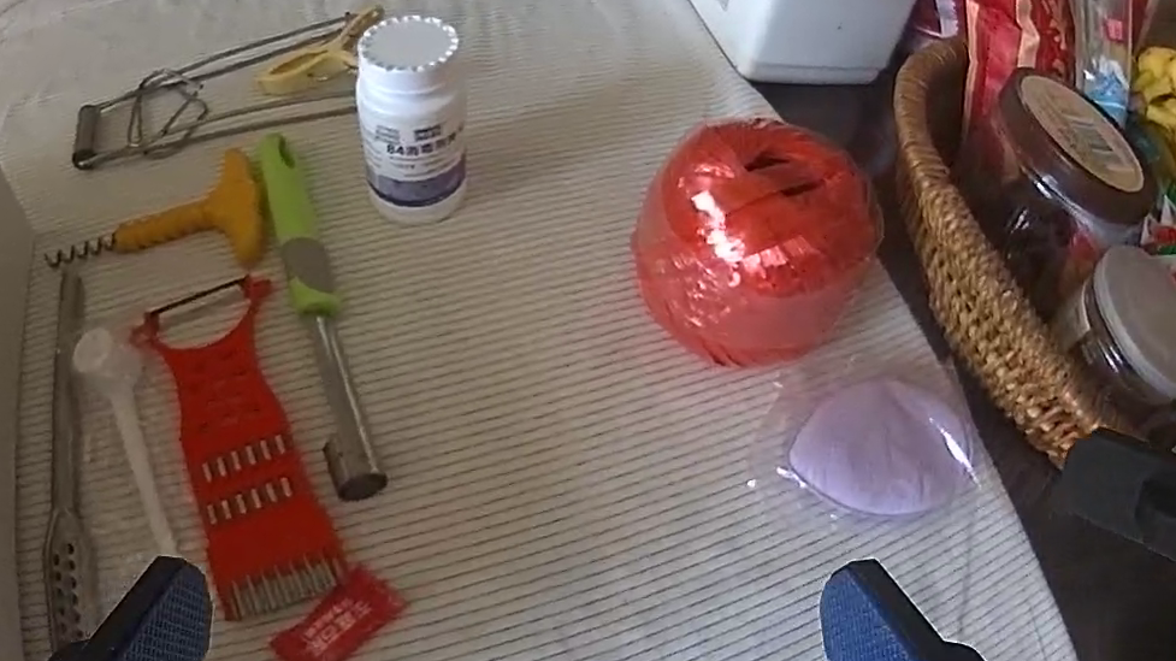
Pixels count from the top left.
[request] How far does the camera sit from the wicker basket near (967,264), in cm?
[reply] 26.8 cm
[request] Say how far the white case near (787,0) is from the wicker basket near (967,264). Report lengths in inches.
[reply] 7.6 in
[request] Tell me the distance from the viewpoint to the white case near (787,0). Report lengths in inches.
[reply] 14.6 in
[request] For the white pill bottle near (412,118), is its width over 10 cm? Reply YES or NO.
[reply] NO
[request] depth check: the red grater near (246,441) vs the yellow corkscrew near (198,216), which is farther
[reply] the yellow corkscrew
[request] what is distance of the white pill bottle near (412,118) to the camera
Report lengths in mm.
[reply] 297 mm
